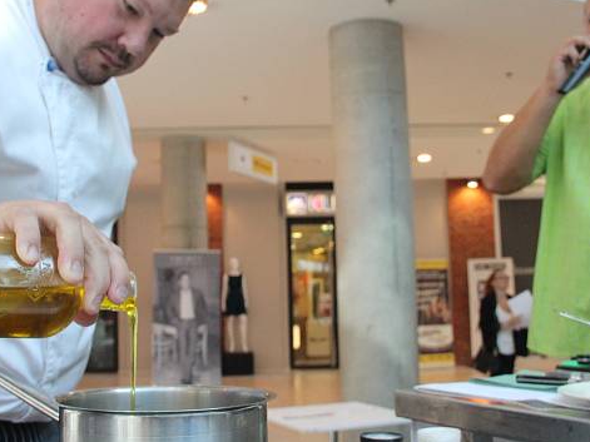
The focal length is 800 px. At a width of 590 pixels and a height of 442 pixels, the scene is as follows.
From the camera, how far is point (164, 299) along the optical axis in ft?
24.8

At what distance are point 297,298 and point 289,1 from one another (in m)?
8.71

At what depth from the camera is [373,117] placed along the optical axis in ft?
19.0

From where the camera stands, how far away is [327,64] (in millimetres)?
7101

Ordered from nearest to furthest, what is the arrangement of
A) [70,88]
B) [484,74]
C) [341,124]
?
[70,88]
[341,124]
[484,74]

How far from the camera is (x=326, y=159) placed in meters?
12.2

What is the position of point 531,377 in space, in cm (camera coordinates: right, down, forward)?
(39, 26, 137)

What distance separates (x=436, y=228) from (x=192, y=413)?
14299 mm

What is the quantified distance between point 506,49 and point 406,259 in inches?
88.1

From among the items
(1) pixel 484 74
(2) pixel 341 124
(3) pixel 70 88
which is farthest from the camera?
(1) pixel 484 74

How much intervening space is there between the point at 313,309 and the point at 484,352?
16.0 ft

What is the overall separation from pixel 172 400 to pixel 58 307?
0.19 m

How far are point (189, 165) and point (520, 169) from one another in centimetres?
800

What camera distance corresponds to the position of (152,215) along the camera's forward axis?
13.9 metres

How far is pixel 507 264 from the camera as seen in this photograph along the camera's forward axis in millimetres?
13755

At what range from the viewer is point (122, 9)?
1192 mm

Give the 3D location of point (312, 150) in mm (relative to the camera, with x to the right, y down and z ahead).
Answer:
(241, -991, 11353)

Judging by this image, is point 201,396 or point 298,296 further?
point 298,296

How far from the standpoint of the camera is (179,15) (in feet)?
4.14

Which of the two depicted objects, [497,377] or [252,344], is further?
[252,344]

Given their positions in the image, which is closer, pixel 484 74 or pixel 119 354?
pixel 484 74

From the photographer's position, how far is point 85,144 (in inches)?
50.7

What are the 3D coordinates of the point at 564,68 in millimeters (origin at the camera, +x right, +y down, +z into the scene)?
(632, -361, 1944)
